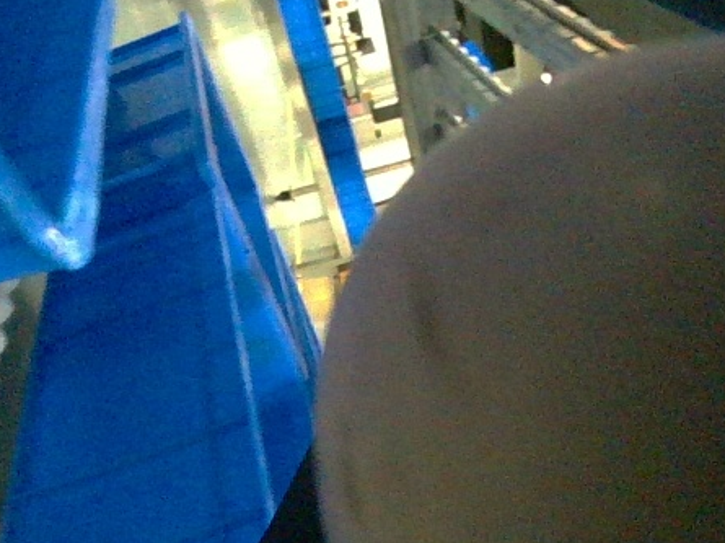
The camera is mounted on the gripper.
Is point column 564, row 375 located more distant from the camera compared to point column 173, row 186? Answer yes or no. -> No.
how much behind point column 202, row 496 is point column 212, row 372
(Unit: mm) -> Looks like 71 mm.
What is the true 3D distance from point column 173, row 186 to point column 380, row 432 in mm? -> approx 608 mm
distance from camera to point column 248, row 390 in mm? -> That's 441 mm.
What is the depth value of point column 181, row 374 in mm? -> It's roughly 461 mm from the lens.
